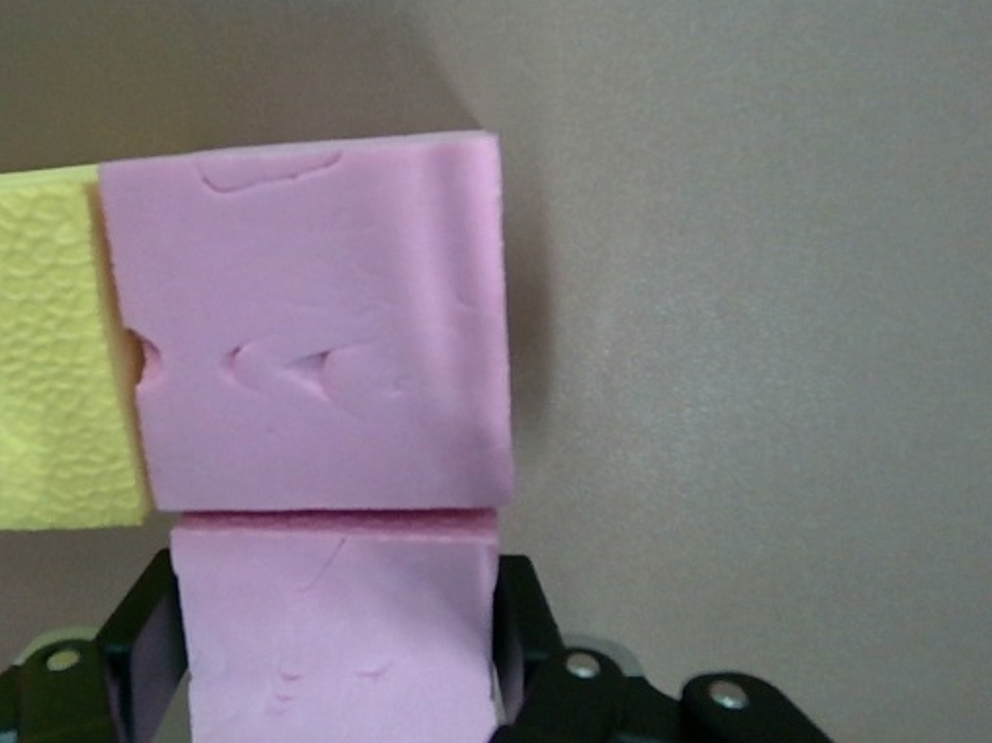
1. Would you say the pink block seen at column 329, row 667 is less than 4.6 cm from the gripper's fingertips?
yes
